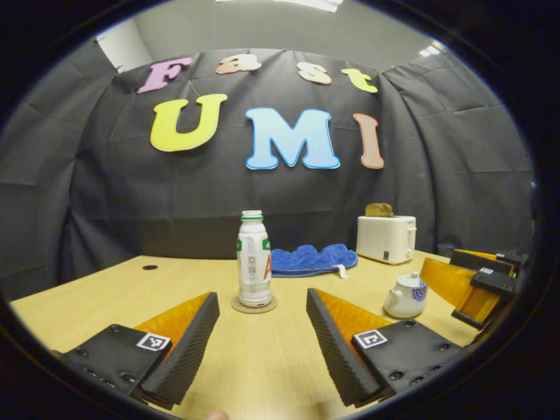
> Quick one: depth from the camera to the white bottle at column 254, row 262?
30.5 cm
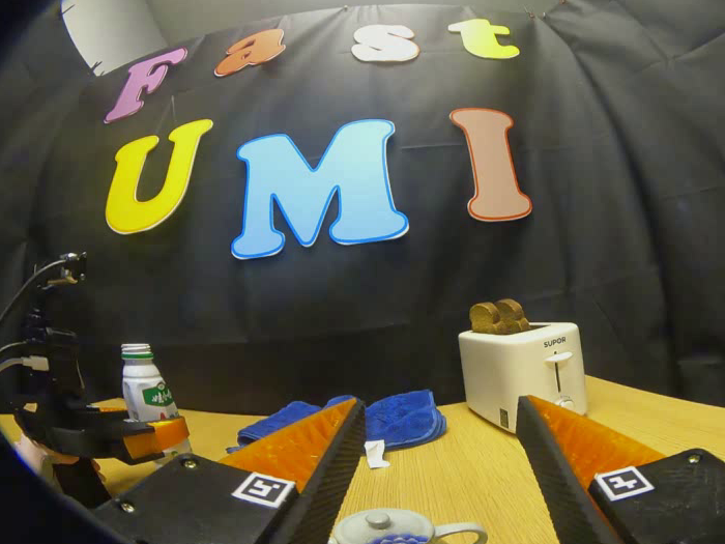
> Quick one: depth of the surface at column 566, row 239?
48.5 cm
